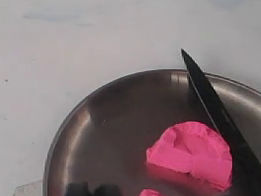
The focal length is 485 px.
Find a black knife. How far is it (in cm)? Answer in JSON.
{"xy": [246, 161], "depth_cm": 41.9}
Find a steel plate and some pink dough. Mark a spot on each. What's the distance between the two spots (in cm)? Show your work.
Steel plate: pixel (98, 132), depth ~ 46.0 cm
Pink dough: pixel (192, 152), depth ~ 42.6 cm
Offset in the image plane ~ 8.3 cm
Depth offset = 46.0 - 42.6 = 3.4 cm
Distance = sqrt(offset in the image plane**2 + depth offset**2) = sqrt(8.3**2 + 3.4**2) = 9.0 cm
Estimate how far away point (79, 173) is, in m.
0.429
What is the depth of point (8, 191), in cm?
41.4
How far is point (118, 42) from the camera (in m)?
0.550
